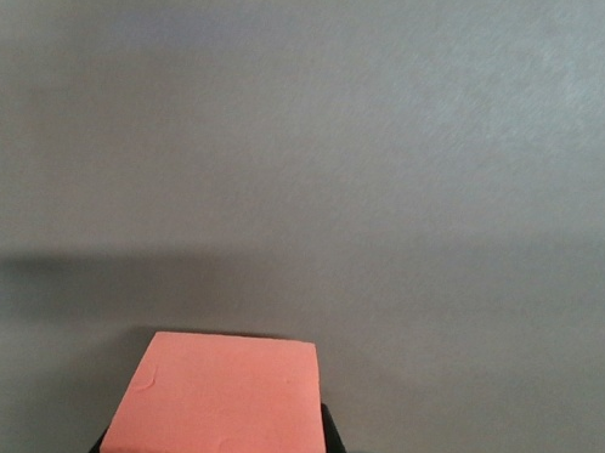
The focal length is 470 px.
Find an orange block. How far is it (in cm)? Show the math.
Pixel: (213, 449)
Edge pixels: (106, 437), (322, 437)
Size in the image = 322 - 106 = 216 px
Real size ≈ 5.5 cm
Depth = focal length × real size / size in the image = 470 × 5.5 / 216 = 12.0 cm
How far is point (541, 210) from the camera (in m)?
0.184
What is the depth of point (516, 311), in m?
0.190
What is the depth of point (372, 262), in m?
0.193
